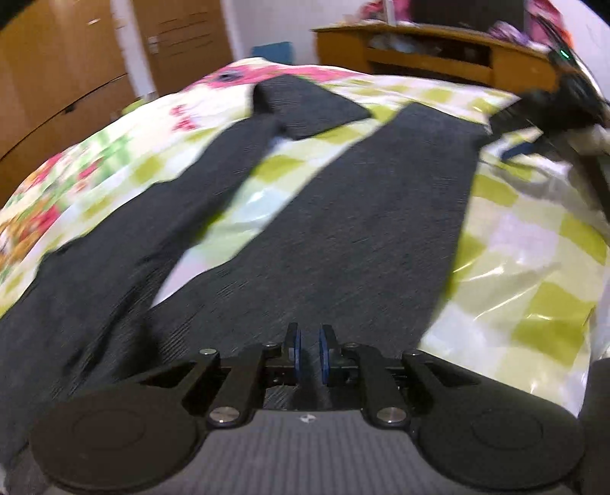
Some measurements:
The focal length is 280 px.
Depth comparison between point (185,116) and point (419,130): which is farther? Point (185,116).
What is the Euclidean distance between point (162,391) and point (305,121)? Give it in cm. About 39.9 centimetres.
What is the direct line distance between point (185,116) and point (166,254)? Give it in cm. About 49.5 centimetres.
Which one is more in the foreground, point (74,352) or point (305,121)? Point (74,352).
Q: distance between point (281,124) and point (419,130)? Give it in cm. About 20.0 centimetres.
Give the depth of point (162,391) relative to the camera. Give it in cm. About 6.3 centimetres.
